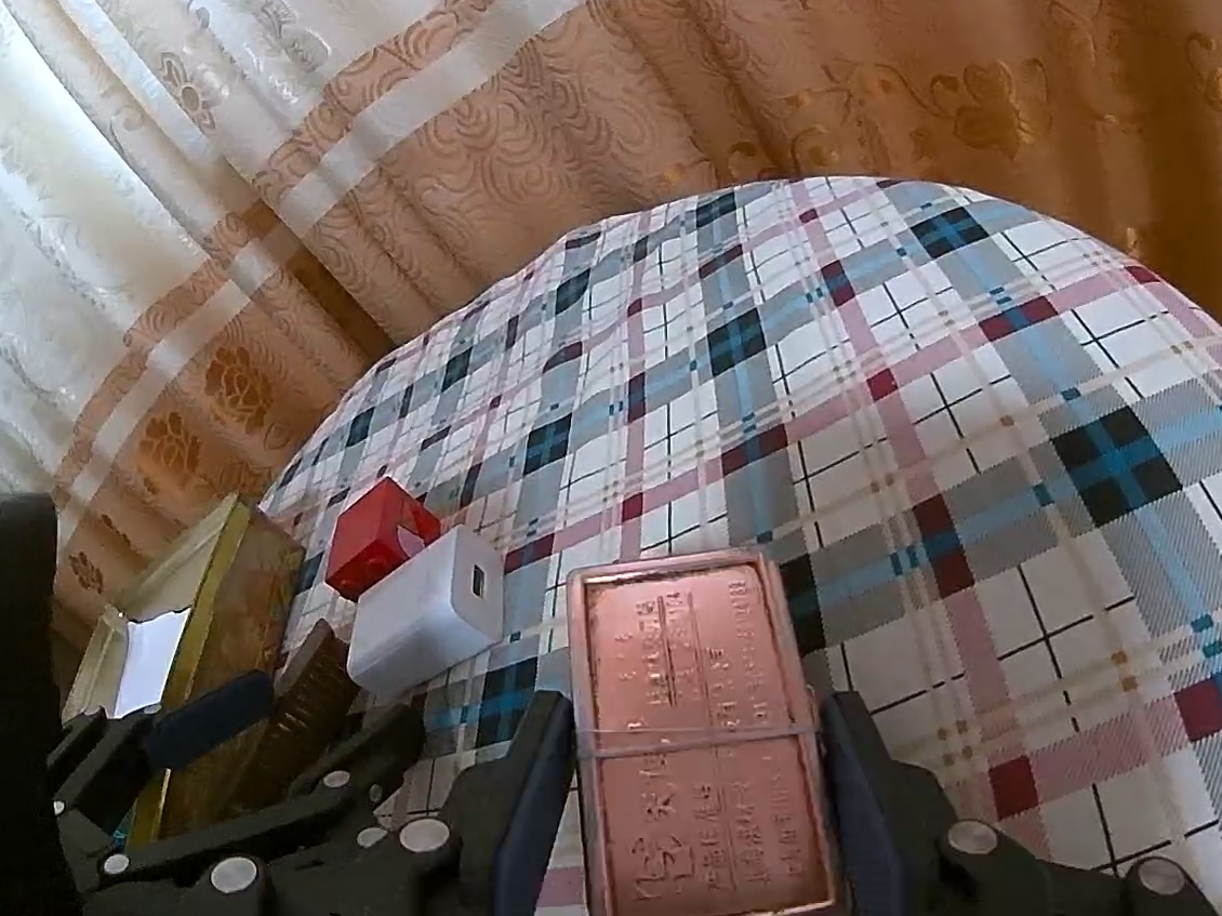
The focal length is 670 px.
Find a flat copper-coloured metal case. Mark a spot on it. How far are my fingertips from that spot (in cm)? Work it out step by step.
Where the fingertips would meet: at (697, 719), depth ≈ 12.9 cm
Flat copper-coloured metal case: at (702, 744), depth ≈ 10.8 cm
Ahead = object depth - fingertip depth = 10.8 - 12.9 = -2.1 cm
Right of the fingertips ≈ 0.1 cm
Down from the fingertips ≈ -0.2 cm
Straight-line distance = √(ahead² + right² + down²) = √((-2.1)² + 0.1² + (-0.2)²) = 2.1 cm
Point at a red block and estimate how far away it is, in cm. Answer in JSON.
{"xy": [377, 539], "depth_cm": 21.2}
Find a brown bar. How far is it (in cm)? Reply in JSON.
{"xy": [313, 690], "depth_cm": 19.9}
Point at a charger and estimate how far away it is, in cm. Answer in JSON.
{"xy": [426, 614], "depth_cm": 18.2}
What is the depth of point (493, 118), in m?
0.340
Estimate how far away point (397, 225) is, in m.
0.393
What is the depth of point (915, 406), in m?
0.156
